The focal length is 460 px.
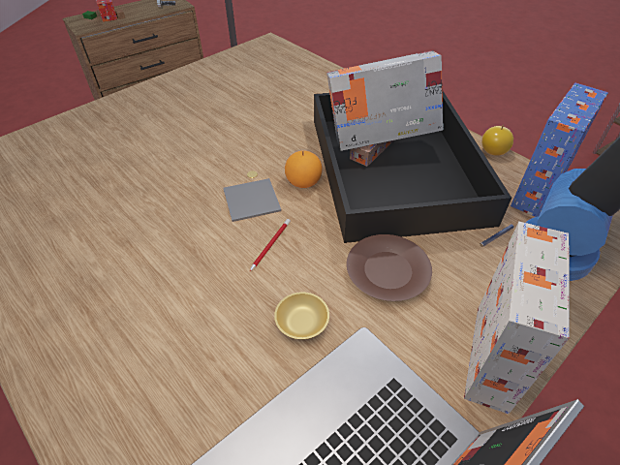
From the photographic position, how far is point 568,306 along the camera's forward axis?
19.73 inches

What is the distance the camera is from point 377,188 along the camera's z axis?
3.078 ft

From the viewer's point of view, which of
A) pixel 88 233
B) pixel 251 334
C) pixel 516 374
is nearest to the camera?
pixel 516 374

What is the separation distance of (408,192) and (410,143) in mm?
167

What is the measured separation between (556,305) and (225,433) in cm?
44.2

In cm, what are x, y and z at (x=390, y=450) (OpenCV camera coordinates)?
(10.3, 27.8, 58.0)

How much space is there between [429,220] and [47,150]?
856 mm

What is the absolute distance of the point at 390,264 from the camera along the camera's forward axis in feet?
2.621

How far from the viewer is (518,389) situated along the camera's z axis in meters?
0.574

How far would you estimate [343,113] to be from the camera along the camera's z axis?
91.7 centimetres

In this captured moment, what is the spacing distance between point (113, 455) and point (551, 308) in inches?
22.29

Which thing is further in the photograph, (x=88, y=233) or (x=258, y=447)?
(x=88, y=233)

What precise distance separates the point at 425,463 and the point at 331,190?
0.526 meters

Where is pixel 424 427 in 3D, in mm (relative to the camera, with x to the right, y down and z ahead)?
(151, 257, 601)

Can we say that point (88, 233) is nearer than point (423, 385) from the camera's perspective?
No

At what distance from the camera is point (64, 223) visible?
2.884ft

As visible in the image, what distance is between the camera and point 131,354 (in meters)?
0.689

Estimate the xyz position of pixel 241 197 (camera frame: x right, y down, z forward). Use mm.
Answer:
(-138, -71, 919)

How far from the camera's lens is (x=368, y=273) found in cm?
78.6

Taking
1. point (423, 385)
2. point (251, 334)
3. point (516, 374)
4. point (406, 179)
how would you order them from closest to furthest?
point (516, 374), point (423, 385), point (251, 334), point (406, 179)

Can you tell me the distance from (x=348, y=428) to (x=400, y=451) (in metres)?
0.071

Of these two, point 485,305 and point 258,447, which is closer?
point 258,447

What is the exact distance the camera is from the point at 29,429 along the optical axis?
614 millimetres
